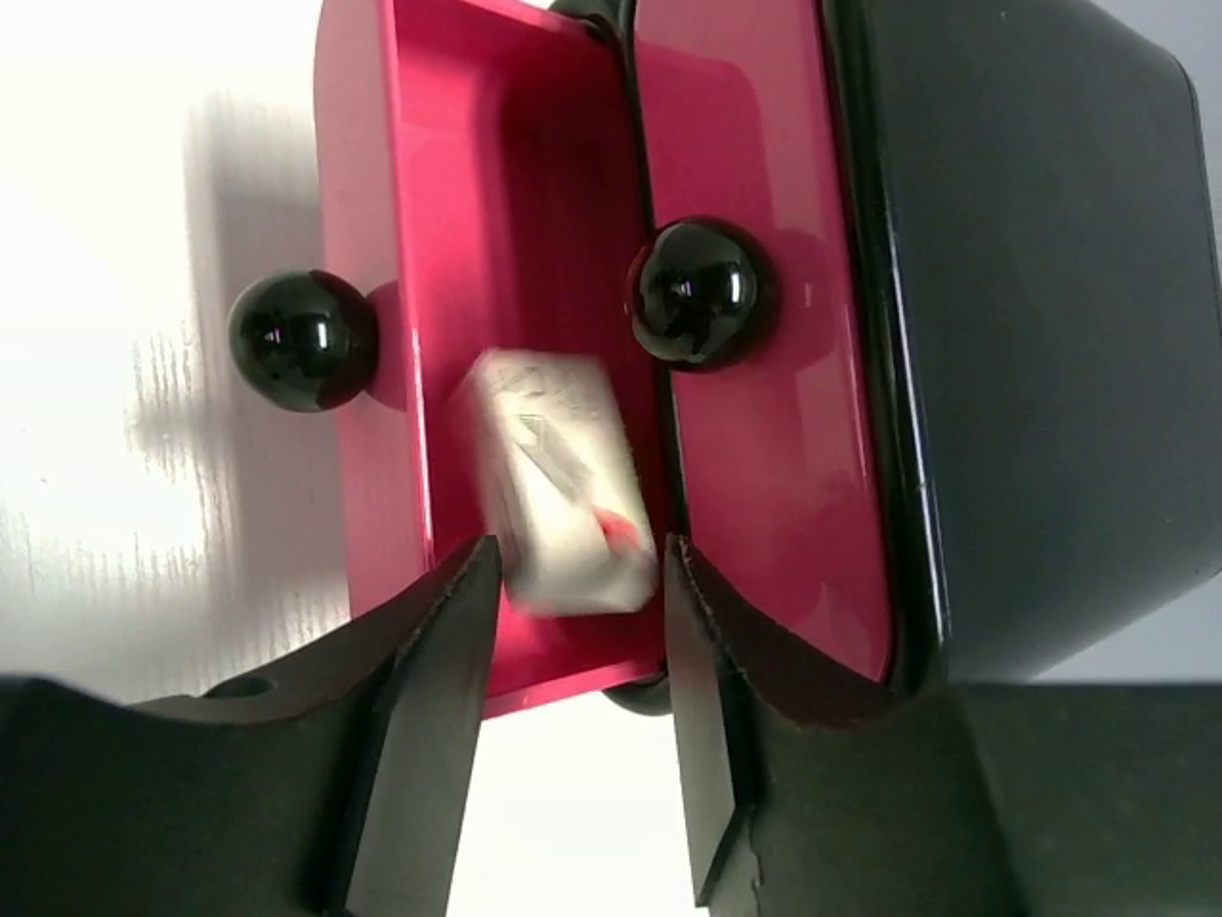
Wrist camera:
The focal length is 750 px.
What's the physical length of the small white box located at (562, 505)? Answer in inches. approximately 2.3 in
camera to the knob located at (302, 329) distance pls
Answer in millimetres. approximately 149 mm
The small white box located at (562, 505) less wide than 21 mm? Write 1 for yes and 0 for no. 0
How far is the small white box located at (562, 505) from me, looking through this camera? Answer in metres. approximately 0.154 m
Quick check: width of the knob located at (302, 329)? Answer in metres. approximately 0.029 m
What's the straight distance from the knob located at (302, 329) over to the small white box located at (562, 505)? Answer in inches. approximately 2.5 in
